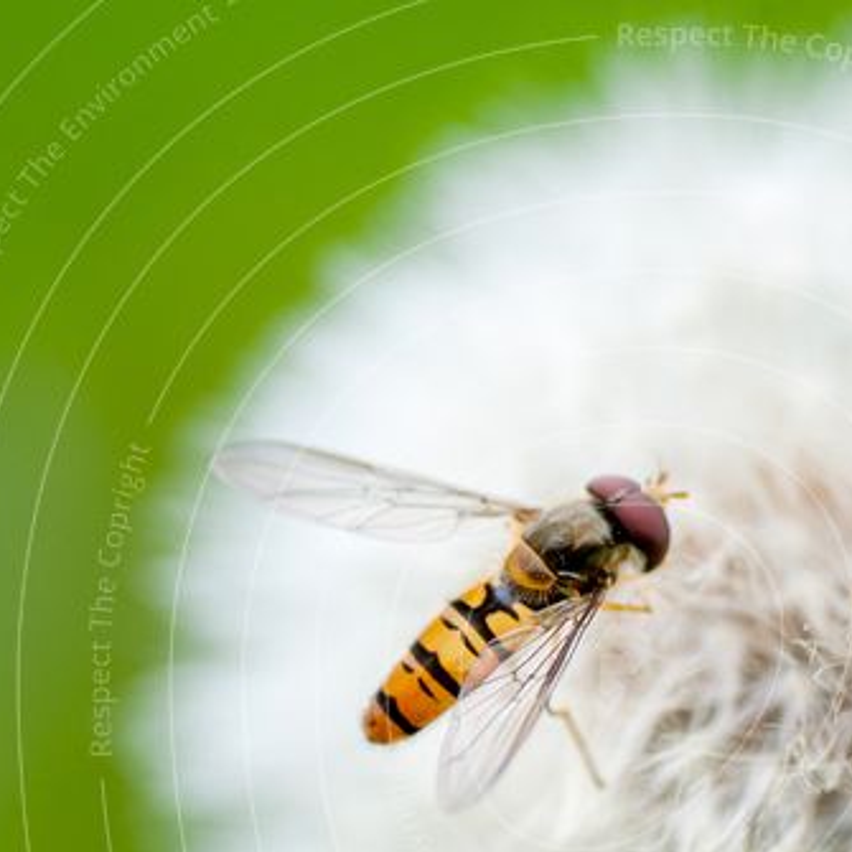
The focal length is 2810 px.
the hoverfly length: 1.3 centimetres.
